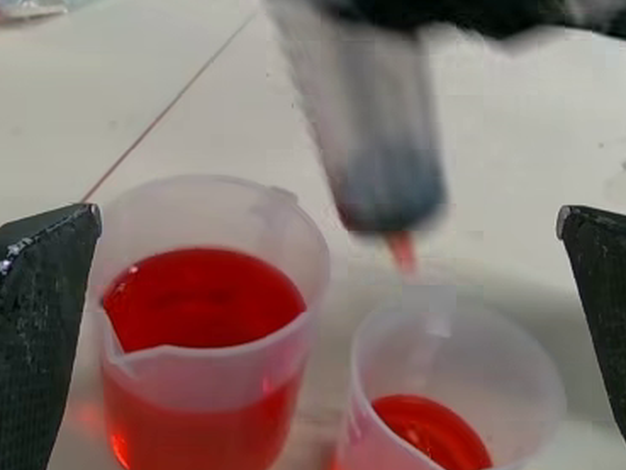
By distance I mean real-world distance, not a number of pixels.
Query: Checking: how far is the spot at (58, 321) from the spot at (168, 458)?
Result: Somewhere around 0.192 metres.
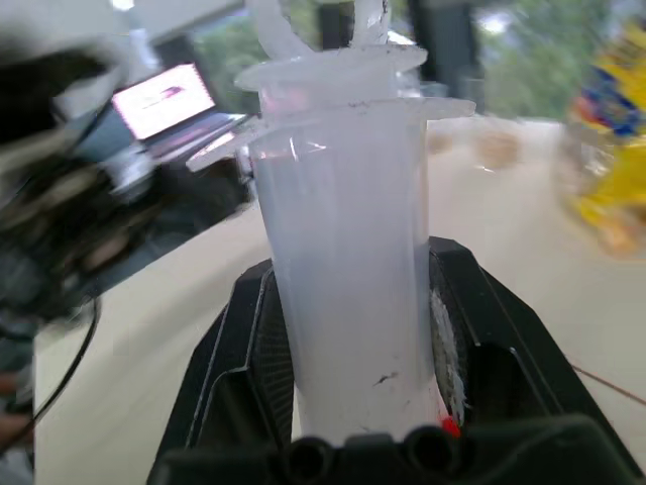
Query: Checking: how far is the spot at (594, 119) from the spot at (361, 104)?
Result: Somewhere around 0.370 metres.
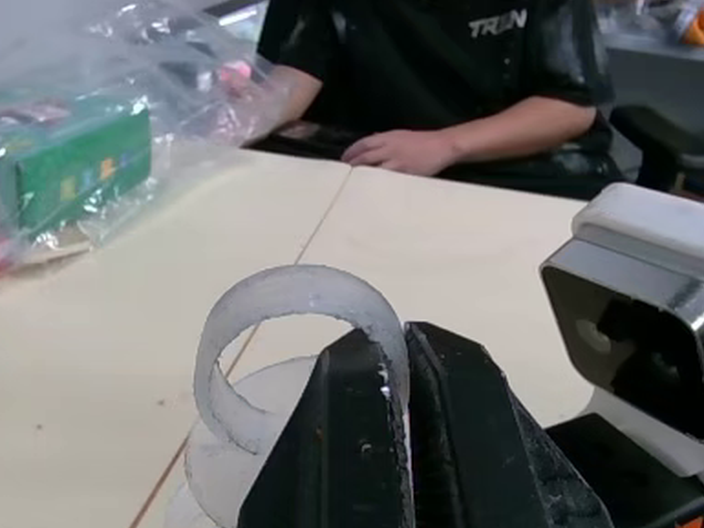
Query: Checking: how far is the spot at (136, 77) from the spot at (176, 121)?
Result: Somewhere around 0.050 metres.
